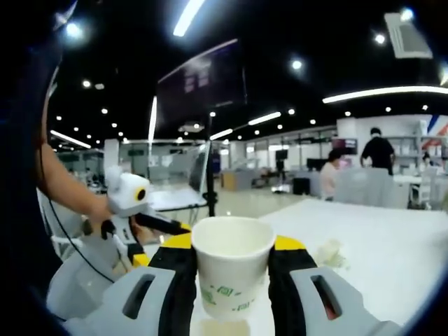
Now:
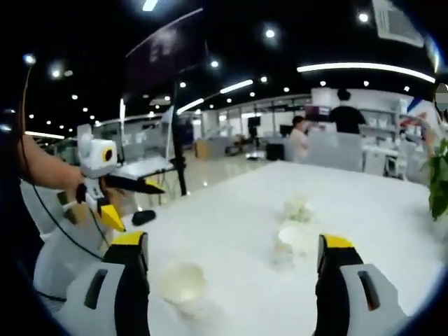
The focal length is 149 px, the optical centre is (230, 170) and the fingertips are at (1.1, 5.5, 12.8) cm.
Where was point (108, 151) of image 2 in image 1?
[141, 191]
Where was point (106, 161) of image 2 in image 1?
[139, 200]
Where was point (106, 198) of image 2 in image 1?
[137, 241]
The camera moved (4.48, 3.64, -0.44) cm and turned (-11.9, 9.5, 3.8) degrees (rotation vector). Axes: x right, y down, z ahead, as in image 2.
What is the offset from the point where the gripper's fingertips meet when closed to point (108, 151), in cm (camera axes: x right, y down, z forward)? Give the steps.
In image 1: (141, 191)
Lens distortion: too large to triangulate
Depth by eye ≈ 20.5 cm
Right of the camera ≈ -22.8 cm
Down from the camera ≈ -3.5 cm
Offset = (right, down, depth) - fingertips = (-22.8, -3.5, 20.5) - (1.1, 5.5, 12.8) = (-23.9, -9.0, 7.7) cm
Between the fingers? no
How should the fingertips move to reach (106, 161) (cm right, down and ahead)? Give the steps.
In image 1: (139, 200)
Lens distortion: too large to triangulate
Depth by eye ≈ 20.8 cm
Right of the camera ≈ -23.4 cm
Down from the camera ≈ -1.7 cm
Offset = (right, down, depth) - fingertips = (-23.4, -1.7, 20.8) - (1.1, 5.5, 12.8) = (-24.5, -7.2, 8.0) cm
Between the fingers? no
